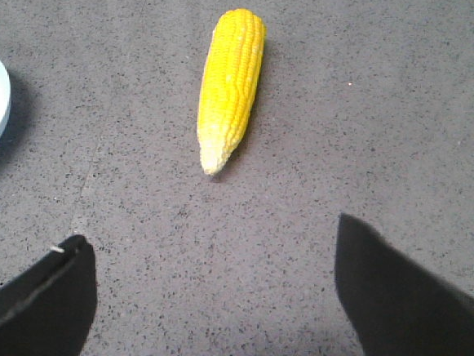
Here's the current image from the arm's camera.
up or down, end-effector frame, gripper line to the corn, how far
[a] down: 2 cm [b] up: 2 cm
Answer: [b] up: 2 cm
does the gripper need to shift right to line up with the corn
[a] No [b] Yes
Answer: [b] Yes
Report the depth value at the corn.
[a] 57 cm [b] 151 cm [c] 92 cm [d] 35 cm
Answer: [d] 35 cm
